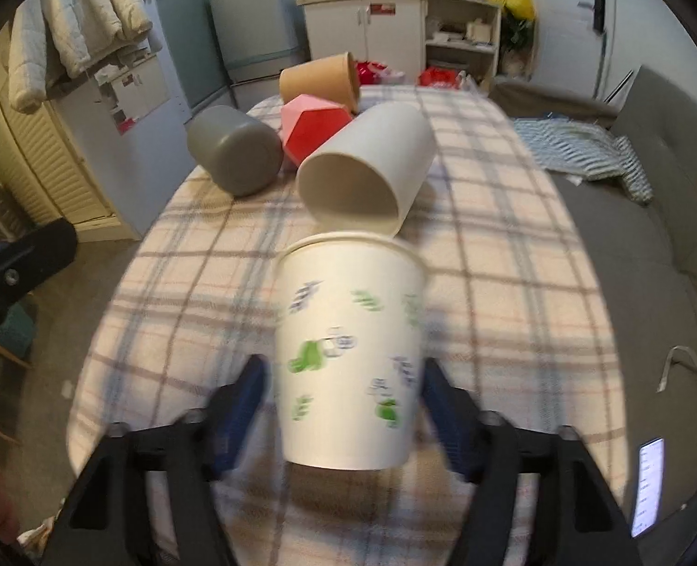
Q1. Let me know whether the point at (304, 321) is farther from the camera than 7 cm. Write 1 for yes and 0 for no.
A1. 1

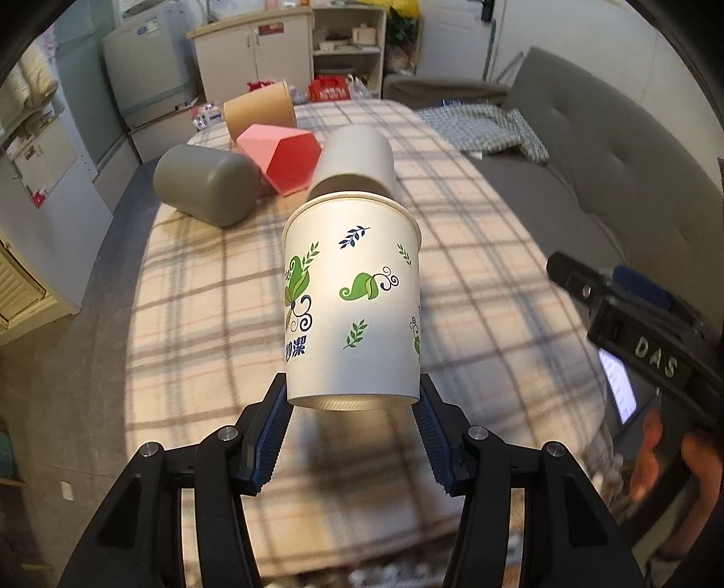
Q2. Let me know whether the point at (279, 205) is farther from the camera than 30 cm. Write 1 for yes and 0 for no.
A2. 0

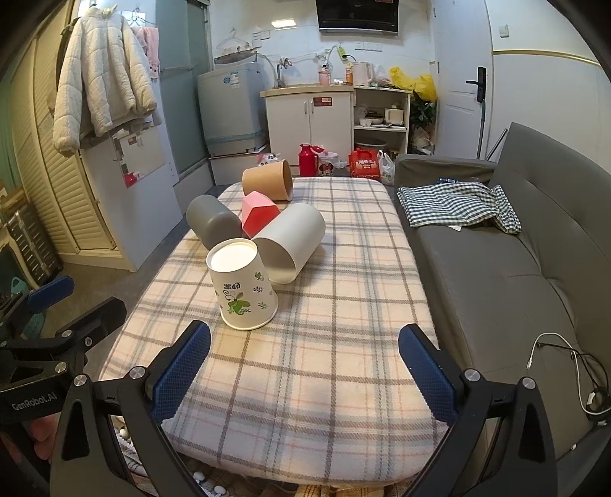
Q3. Let me know whether the point at (403, 205) is farther from the camera than 200 cm. Write 1 for yes and 0 for no.
A3. 0

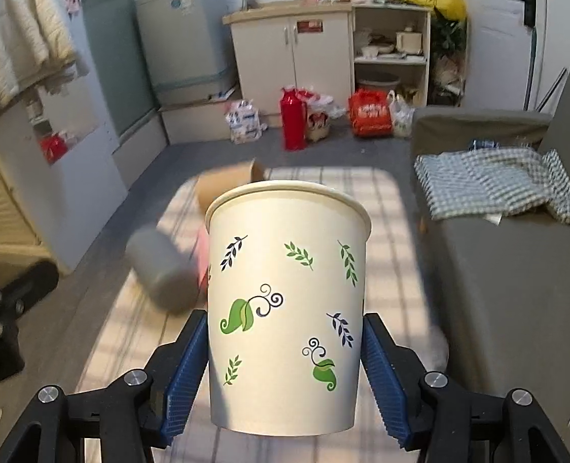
Q4. Let me know whether the point at (179, 163) is farther from the camera than 100 cm. Write 1 for yes and 0 for no.
A4. 1

